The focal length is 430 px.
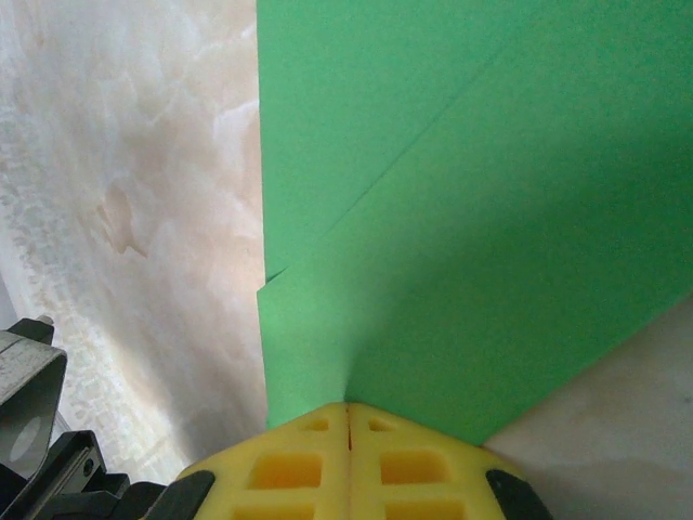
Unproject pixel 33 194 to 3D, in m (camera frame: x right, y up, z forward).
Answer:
(-0.195, 0.044, 0.262)

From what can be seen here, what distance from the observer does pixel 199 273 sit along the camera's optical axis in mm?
125

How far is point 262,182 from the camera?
0.090 meters

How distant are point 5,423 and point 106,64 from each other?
102 millimetres

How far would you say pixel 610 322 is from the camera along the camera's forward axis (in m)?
0.050

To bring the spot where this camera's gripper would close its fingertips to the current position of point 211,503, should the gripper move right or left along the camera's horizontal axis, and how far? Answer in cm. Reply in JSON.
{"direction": "left", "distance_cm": 1.9}

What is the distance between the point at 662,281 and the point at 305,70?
6.0 centimetres

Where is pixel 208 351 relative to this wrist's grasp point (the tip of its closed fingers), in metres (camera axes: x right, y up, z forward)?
(-0.046, 0.007, 0.045)

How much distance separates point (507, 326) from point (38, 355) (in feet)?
0.341

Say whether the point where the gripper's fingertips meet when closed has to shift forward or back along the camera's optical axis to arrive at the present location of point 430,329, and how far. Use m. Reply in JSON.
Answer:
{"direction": "back", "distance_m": 0.023}

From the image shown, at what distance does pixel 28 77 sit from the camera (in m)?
0.192

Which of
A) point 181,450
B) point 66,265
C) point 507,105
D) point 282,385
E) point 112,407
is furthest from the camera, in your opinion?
point 112,407

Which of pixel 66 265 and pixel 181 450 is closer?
pixel 181 450

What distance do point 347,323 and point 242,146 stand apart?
0.044m

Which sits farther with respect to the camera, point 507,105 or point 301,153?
point 301,153

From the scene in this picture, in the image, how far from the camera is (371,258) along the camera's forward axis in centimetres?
7.4

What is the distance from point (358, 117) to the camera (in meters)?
0.067

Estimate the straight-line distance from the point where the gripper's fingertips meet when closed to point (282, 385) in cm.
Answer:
2.2

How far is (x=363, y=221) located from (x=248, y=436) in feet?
0.313

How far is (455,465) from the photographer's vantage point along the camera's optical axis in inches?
2.58

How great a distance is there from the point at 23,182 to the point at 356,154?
294 millimetres

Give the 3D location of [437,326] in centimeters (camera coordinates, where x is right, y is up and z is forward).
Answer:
(1.5, -1.0, 6.9)

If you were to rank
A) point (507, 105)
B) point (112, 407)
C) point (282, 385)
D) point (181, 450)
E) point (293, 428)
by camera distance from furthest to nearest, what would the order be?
1. point (112, 407)
2. point (181, 450)
3. point (282, 385)
4. point (293, 428)
5. point (507, 105)

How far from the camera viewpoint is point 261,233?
9.6 cm

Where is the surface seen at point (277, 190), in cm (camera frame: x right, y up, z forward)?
(-1.4, 1.5, 8.7)

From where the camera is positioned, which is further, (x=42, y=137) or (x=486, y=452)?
(x=42, y=137)

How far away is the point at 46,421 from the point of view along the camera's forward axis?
0.356 ft
